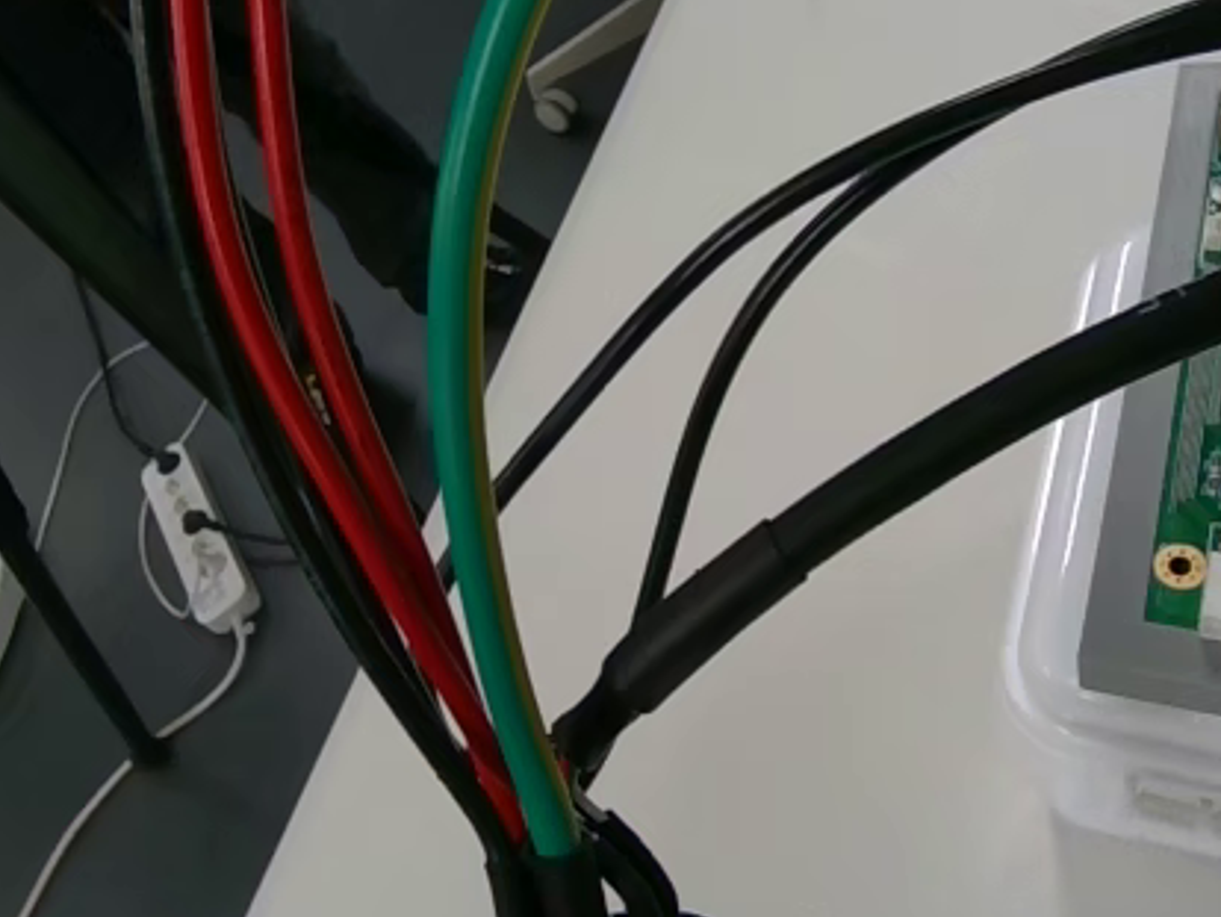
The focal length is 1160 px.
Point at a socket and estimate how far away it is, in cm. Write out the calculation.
Pixel: (216, 585)
Opposite edges: (171, 554), (219, 531)
Size in the image = sqrt((219 - 171)**2 + (554 - 531)**2) = 53 px
Real size ~ 6.7 cm
Distance from the camera = focal length * real size / size in the image = 1160 * 6.7 / 53 = 146.6 cm
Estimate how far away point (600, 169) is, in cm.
55.6
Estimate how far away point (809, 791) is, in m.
0.366
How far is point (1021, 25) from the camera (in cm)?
51.0
